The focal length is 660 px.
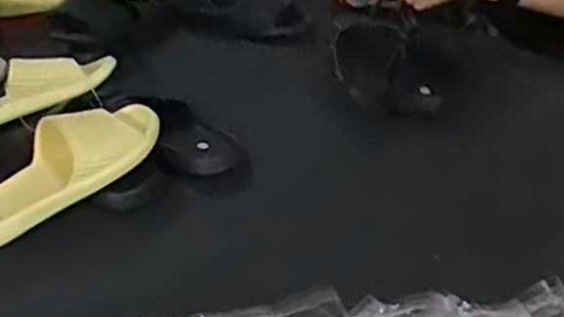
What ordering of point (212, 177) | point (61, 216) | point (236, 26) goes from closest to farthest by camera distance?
point (61, 216), point (212, 177), point (236, 26)

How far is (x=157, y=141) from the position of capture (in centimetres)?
75.6

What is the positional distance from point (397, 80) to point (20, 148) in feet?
1.790

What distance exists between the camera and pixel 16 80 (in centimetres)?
82.7

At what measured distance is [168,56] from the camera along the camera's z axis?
117.1 cm

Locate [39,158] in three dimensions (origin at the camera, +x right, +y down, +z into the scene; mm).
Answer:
(-274, -1, 734)

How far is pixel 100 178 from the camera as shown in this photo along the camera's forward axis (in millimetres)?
727

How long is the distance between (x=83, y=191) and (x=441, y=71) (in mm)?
576

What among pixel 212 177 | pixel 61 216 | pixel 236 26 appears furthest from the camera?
pixel 236 26

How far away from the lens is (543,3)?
1033mm

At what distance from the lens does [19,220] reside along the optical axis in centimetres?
67.5

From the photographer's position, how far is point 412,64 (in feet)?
3.255

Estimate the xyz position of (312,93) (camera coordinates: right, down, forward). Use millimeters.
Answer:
(46, -100, 1010)

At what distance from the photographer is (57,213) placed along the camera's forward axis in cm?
69.3

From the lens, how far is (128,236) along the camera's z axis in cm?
77.6

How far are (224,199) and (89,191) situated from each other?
186 mm

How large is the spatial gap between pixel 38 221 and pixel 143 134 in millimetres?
150

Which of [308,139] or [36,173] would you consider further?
[308,139]

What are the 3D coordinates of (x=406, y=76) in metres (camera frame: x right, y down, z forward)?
(0.184, -0.121, 0.980)

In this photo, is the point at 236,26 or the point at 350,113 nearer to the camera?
the point at 350,113

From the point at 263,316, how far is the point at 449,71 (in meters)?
0.608

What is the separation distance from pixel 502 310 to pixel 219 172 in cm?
38.4

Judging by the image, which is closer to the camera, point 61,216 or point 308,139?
point 61,216
